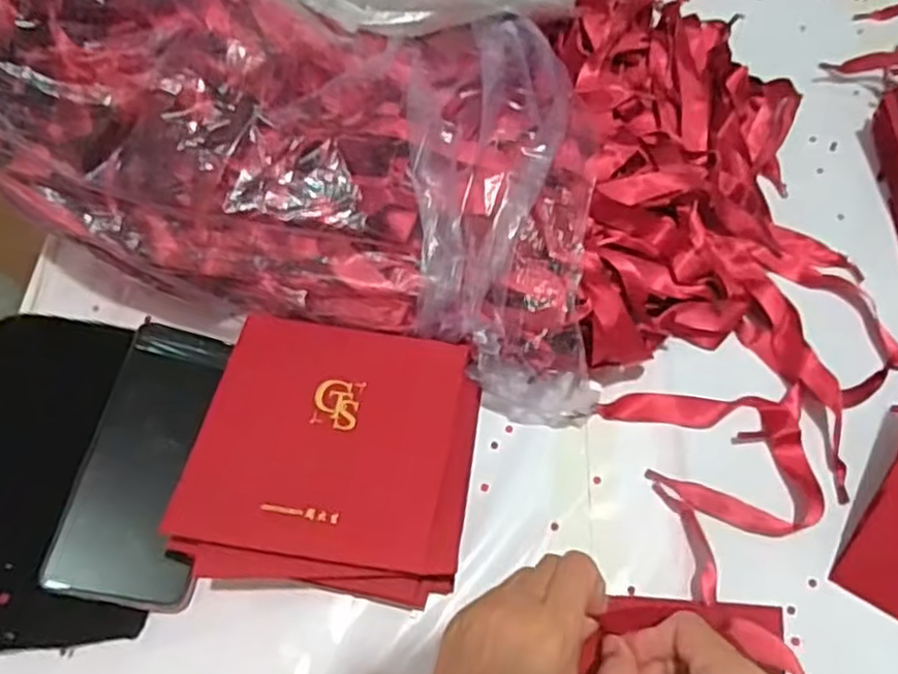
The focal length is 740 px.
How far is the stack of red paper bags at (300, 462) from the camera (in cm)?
44.7
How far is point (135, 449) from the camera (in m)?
0.451
